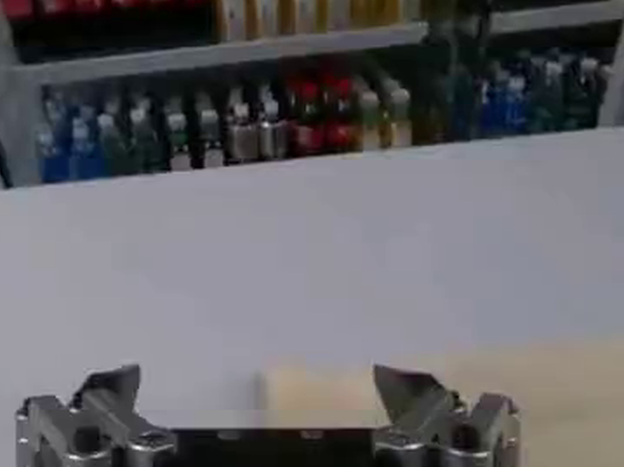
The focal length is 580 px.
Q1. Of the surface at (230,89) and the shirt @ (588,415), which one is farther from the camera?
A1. The surface at (230,89) is the more distant one.

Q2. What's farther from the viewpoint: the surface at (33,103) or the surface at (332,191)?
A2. The surface at (33,103) is the more distant one.

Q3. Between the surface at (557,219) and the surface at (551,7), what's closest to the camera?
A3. The surface at (557,219) is nearer.

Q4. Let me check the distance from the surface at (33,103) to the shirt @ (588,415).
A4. roughly 51.8 inches

